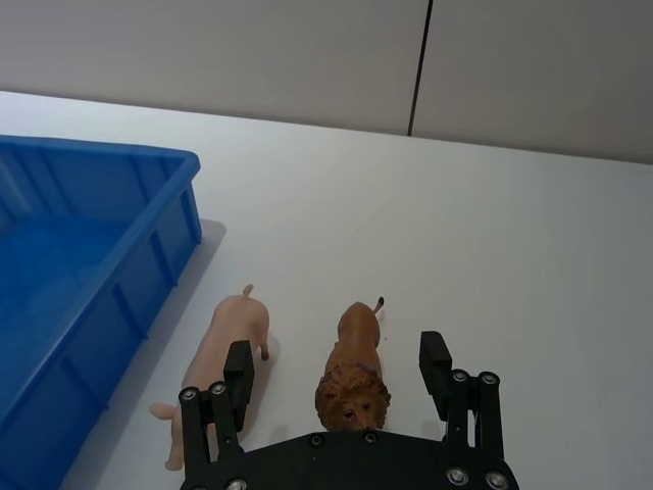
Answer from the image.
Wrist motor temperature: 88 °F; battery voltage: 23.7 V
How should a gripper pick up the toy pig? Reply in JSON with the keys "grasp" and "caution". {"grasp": "close the fingers gently on both sides of the body", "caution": "avoid pulling on the thin legs or tail"}
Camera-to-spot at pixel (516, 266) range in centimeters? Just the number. 30.5
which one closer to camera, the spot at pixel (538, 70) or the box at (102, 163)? box at (102, 163)
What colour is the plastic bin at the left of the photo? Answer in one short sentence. The plastic bin is blue.
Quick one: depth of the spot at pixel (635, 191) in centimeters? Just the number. 38.0
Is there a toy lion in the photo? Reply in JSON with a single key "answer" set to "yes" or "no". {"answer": "yes"}
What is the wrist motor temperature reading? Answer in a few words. 88 °F
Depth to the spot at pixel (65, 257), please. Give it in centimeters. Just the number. 30.4
